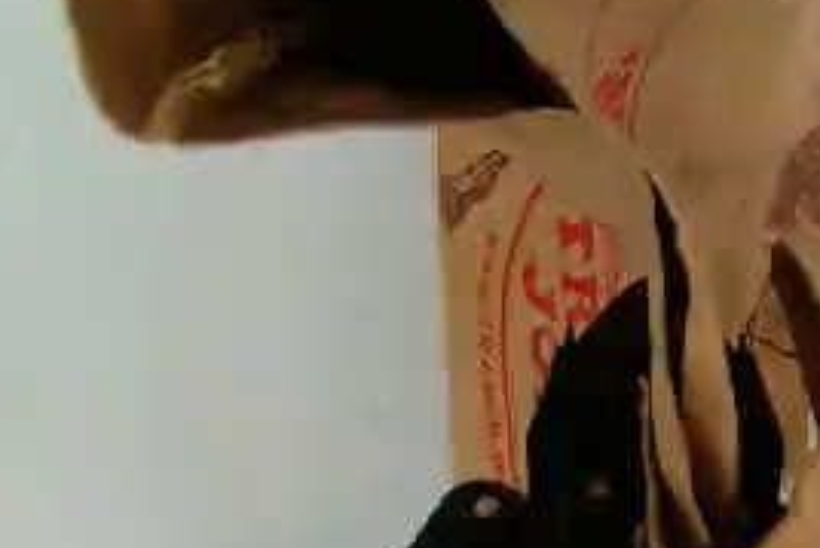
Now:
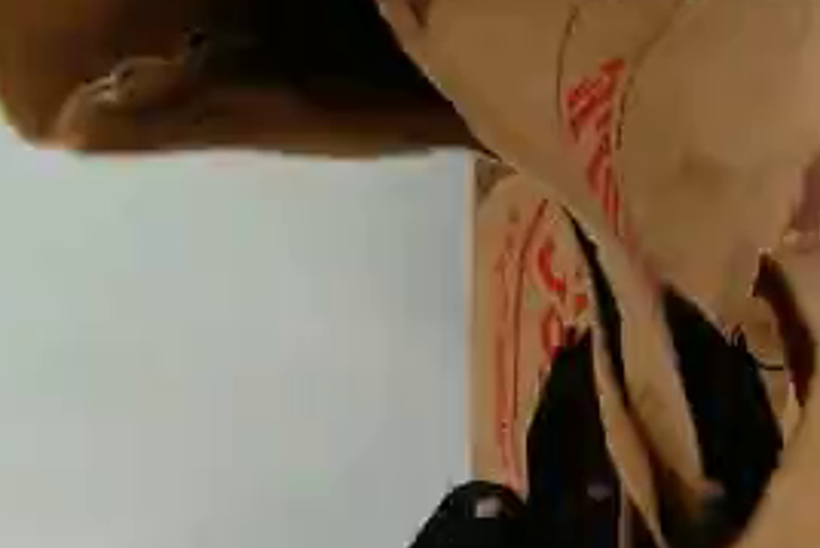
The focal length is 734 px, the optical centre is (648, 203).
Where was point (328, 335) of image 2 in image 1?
[284, 368]
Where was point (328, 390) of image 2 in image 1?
[286, 430]
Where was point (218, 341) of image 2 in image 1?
[158, 375]
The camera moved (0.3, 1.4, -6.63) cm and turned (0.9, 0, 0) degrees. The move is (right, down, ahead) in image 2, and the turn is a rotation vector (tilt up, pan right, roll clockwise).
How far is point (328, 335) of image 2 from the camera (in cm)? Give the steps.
Match in image 1: (284, 368)
Lens distortion: small
With the camera's turn undone = (284, 368) rotated by (-0.9, 0, 0) degrees = (283, 380)
Parallax in x = 283 − 328 = -45 px
Pixels from centre = 283 − 648 = -365 px
Depth = (focal length × move right − pixels from centre × move ahead) ÷ parallax = (734 × 0.3 − (-365) × (-6.63)) ÷ (-45) = (220.2 − 2419.95) ÷ (-45) = -2199.75 ÷ (-45) = 48.9 cm
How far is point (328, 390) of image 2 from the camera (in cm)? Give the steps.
Match in image 1: (286, 430)
Lens distortion: small
With the camera's turn undone = (286, 430) rotated by (-0.9, 0, 0) degrees = (284, 443)
Parallax in y = 443 − 390 = 53 px
Pixels from centre = 443 − 203 = 240 px
Depth = (focal length × move down − pixels from centre × move ahead) ÷ parallax = (734 × 1.4 − 240 × (-6.63)) ÷ 53 = (1027.6 − (-1591.2)) ÷ 53 = 2618.8 ÷ 53 = 49.4 cm
